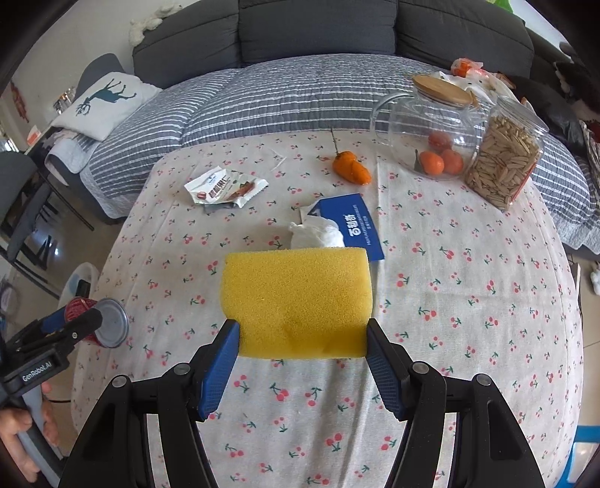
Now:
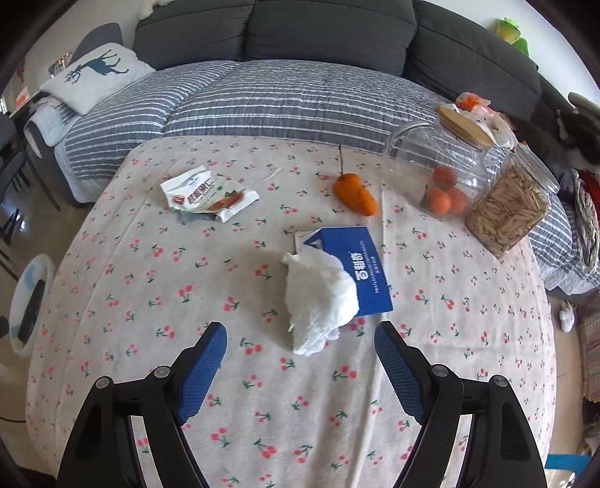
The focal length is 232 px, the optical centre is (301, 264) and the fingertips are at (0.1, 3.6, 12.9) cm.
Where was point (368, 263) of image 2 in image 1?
[360, 222]
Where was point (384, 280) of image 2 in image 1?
[376, 234]
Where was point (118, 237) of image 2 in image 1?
[153, 234]
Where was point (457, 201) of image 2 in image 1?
[451, 161]
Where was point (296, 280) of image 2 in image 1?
[297, 243]
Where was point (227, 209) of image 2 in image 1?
[242, 197]
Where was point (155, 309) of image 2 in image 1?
[188, 283]
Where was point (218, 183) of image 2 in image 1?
[233, 178]
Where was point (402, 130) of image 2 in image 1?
[381, 103]
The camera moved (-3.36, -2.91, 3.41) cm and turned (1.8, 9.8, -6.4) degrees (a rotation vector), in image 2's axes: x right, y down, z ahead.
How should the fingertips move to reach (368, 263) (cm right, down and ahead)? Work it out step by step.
In image 1: (360, 222)
Lens distortion: small
Corrected for the turn = (360, 222) rotated by (-1.8, -9.8, 6.4) degrees = (323, 235)
Disparity in x = 323 − 368 = -45 px
Pixels from centre = 323 − 301 = 22 px
Depth = (focal length × move right − pixels from centre × move ahead) / disparity = (232 × (-3.36) − 22 × 3.41) / (-45) = (-779.52 − 75.02) / (-45) = -854.54 / (-45) = 19.0 cm
Right of the camera = (x − centre x) × depth / focal length = (368 − 301) × 19.0 / 232 = 5.5 cm
Down from the camera = (y − centre y) × depth / focal length = (263 − 264) × 19.0 / 232 = -0.1 cm
From the fingertips = (right, down, depth) − fingertips = (5.5, -0.1, 19.0) − (0.1, 3.6, 12.9) = (5.4, -3.7, 6.1) cm
Between the fingers? no
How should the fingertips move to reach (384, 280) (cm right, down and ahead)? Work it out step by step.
In image 1: (376, 234)
Lens distortion: small
Corrected for the turn = (376, 234) rotated by (-1.8, -9.8, 6.4) degrees = (336, 248)
Disparity in x = 336 − 384 = -48 px
Pixels from centre = 336 − 301 = 35 px
Depth = (focal length × move right − pixels from centre × move ahead) / disparity = (232 × (-3.36) − 35 × 3.41) / (-48) = (-779.52 − 119.35) / (-48) = -898.87 / (-48) = 18.7 cm
Right of the camera ≈ 7.0 cm
Down from the camera ≈ 1.4 cm
From the fingertips = (right, down, depth) − fingertips = (7.0, 1.4, 18.7) − (0.1, 3.6, 12.9) = (6.9, -2.2, 5.8) cm
Between the fingers? no
